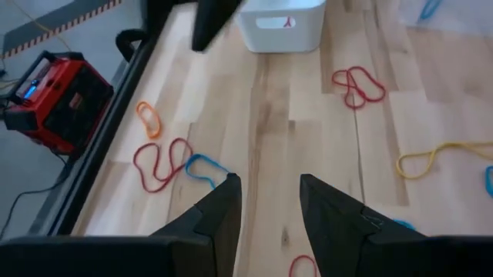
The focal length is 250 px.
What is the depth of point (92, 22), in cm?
234.0
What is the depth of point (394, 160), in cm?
28.6
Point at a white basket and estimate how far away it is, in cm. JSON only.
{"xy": [281, 23], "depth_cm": 36.2}
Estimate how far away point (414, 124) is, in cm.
30.3
